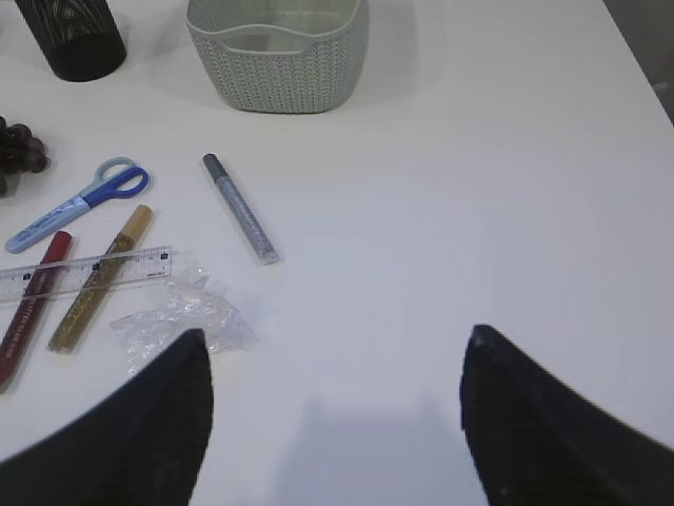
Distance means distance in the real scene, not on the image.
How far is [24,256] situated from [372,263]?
10.88 inches

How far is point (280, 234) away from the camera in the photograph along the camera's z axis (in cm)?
41.9

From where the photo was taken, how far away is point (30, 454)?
0.07m

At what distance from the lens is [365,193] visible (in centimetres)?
44.2

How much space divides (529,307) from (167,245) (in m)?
0.28

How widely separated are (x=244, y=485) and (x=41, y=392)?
15.3 cm

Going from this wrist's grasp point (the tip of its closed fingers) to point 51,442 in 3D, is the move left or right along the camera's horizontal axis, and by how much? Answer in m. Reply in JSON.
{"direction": "left", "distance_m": 0.040}

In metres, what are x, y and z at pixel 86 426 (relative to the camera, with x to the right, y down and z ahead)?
(-0.038, 0.029, 0.079)

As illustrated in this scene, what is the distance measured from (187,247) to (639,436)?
37.7cm

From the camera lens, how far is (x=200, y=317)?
374 millimetres

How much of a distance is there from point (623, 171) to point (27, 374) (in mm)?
488

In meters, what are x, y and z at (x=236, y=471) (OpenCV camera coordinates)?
(-0.061, 0.143, 0.311)

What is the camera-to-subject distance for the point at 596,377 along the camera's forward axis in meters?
0.34

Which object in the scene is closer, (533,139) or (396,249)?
(396,249)

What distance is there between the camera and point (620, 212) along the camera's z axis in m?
0.42

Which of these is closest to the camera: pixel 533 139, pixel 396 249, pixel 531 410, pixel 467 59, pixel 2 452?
pixel 531 410

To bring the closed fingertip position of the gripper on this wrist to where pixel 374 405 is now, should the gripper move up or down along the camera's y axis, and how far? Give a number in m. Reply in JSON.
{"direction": "down", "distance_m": 0.085}

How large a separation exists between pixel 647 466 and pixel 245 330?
321 mm

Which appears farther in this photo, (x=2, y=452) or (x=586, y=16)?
(x=586, y=16)

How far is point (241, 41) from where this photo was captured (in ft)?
1.42

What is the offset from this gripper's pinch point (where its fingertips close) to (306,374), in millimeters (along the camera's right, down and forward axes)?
(-20, 69, 225)

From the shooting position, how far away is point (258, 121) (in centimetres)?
50.4

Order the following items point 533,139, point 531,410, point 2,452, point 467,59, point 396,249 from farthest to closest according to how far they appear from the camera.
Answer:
1. point 467,59
2. point 533,139
3. point 396,249
4. point 2,452
5. point 531,410

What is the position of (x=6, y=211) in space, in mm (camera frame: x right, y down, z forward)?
(-283, -18, 443)

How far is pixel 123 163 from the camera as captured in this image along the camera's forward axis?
474mm

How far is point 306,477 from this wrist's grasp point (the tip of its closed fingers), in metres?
0.22
